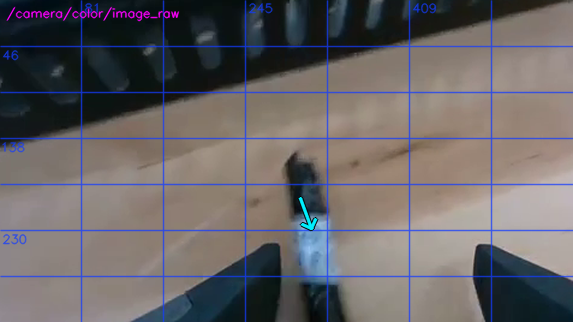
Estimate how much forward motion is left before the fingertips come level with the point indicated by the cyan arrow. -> ~0.9 cm.
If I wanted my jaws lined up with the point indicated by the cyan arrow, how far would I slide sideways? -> Left by 1.9 cm.
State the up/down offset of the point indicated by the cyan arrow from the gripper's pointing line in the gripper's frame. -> Up by 0.7 cm.
